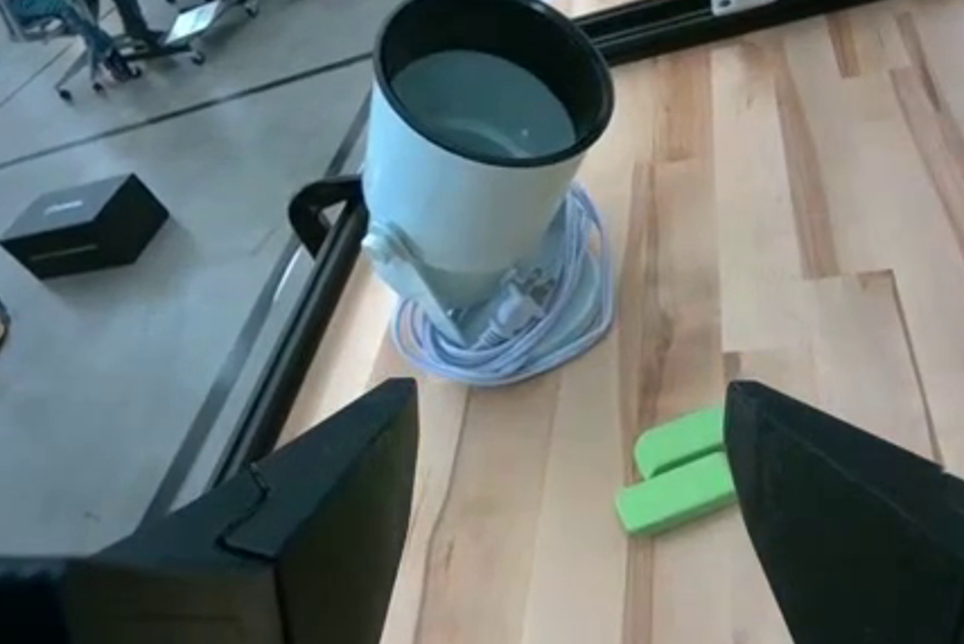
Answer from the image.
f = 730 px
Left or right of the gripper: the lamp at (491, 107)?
left

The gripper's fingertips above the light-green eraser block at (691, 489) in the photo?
yes

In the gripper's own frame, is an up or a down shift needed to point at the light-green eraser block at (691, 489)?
down

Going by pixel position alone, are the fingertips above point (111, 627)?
yes

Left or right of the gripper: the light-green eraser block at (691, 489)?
right

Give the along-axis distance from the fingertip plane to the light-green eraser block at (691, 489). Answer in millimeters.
177

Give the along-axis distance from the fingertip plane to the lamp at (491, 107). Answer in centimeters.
31.8

